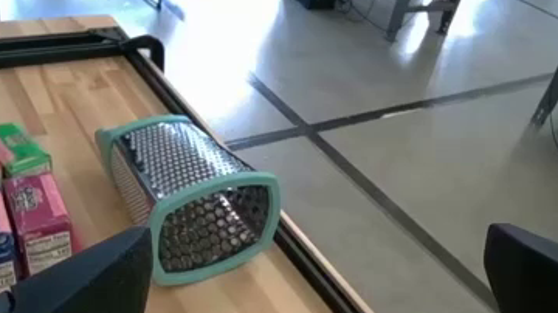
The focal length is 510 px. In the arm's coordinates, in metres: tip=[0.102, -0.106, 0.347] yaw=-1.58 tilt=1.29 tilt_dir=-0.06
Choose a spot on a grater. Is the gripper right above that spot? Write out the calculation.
Grater: at (174, 168)
Where the gripper would land: below the picture
Offset right in the picture ≈ -0.087 m
Offset up in the picture ≈ 0.344 m
Picture right, in the arm's axes = (cos(yaw), sin(yaw)) = (cos(-1.58), sin(-1.58)) = (-0.009, -1.000)
Picture up, in the arm's axes = (-sin(yaw), cos(yaw)) = (1.000, -0.009)
Move = offset right * picture right + offset up * picture up = -0.087 * (-0.009, -1.000) + 0.344 * (1.000, -0.009) = (0.345, 0.084) m
New position = tip + move = (0.102, -0.106) + (0.345, 0.084) = (0.447, -0.022) m
Distance to move = sqrt(0.345^2 + 0.084^2) = 0.355 m
Lined up (within 0.02 m)? 0.355 >= 0.02, so no
